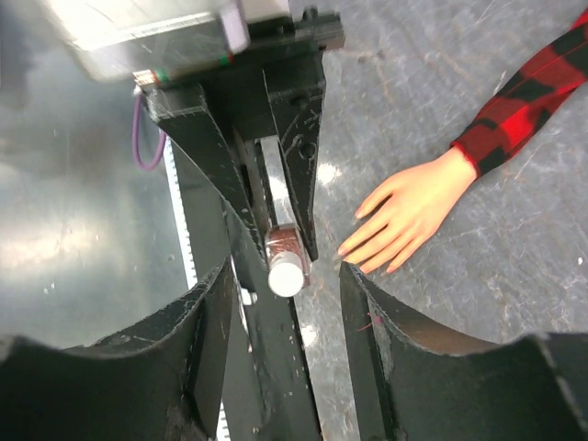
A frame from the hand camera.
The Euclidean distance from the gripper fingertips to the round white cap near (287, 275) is 0.5 in.
